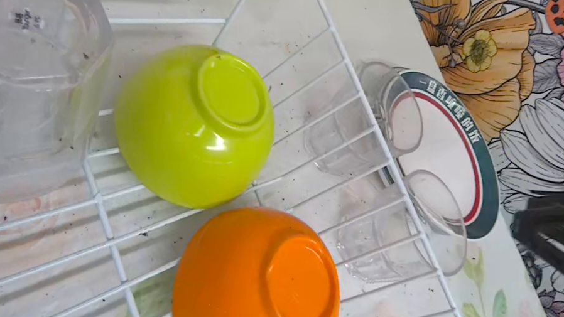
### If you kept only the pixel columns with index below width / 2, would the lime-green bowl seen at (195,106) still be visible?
yes

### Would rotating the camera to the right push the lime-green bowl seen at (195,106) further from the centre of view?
yes

